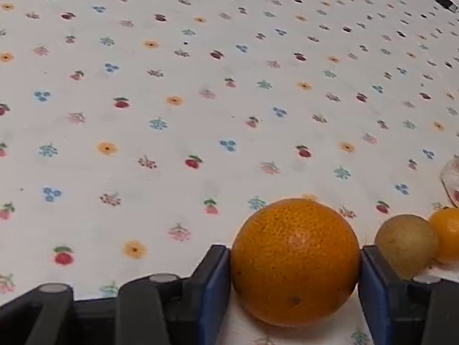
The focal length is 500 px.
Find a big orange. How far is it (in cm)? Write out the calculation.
Location: (295, 252)
Edges: (231, 262), (358, 262)
Size in pixels = 358 − 231 = 127 px
Actual size ≈ 3.7 cm
Depth = focal length × actual size / size in pixels = 500 × 3.7 / 127 = 14.6 cm
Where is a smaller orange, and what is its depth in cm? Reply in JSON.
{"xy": [457, 231], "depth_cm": 20.5}
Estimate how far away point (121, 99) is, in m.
0.222
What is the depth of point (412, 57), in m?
0.369
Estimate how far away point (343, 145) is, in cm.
25.6
